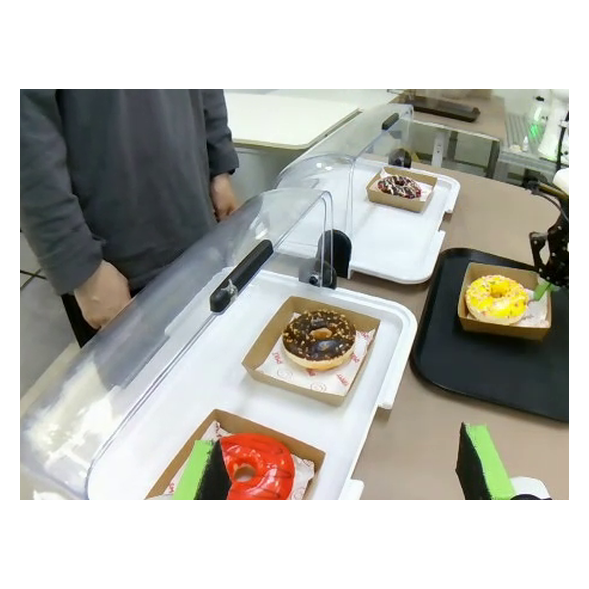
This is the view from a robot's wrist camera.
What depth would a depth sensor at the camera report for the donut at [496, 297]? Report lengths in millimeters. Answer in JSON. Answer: {"estimate_mm": 588}
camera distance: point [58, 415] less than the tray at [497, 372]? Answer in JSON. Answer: {"estimate": true}
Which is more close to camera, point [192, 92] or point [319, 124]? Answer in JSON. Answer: {"estimate": "point [192, 92]"}
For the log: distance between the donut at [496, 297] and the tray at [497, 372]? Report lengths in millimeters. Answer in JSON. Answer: {"estimate_mm": 121}
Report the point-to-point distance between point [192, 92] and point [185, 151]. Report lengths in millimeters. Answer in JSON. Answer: {"estimate_mm": 117}
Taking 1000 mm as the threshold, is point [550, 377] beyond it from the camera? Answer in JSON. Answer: {"estimate": false}
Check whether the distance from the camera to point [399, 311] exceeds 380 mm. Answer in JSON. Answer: {"estimate": true}
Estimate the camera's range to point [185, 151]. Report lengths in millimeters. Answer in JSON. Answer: {"estimate_mm": 694}
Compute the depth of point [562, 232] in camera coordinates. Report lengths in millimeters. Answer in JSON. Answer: {"estimate_mm": 486}
